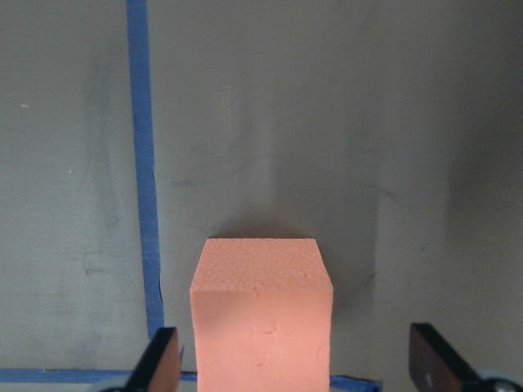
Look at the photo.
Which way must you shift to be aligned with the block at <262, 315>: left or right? Relative to my fingers, the block at <262, 315> is on my left.
